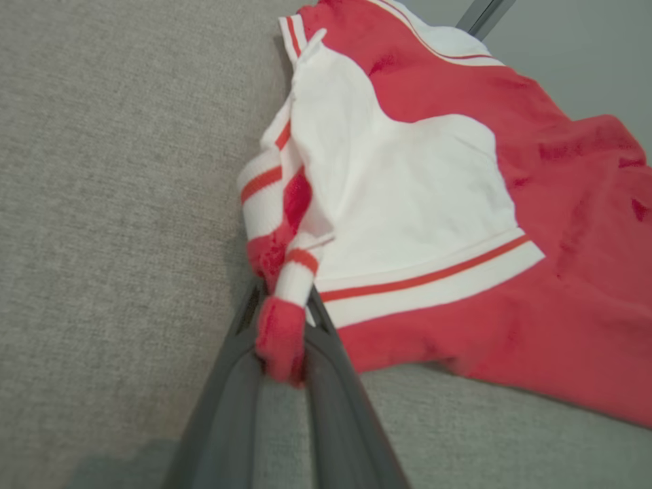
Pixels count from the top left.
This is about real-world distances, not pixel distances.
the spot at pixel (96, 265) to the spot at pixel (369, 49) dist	0.19 metres
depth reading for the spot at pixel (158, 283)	0.10 metres
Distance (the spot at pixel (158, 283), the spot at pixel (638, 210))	0.34 metres
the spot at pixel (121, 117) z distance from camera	0.12 metres
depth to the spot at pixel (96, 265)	0.09 metres
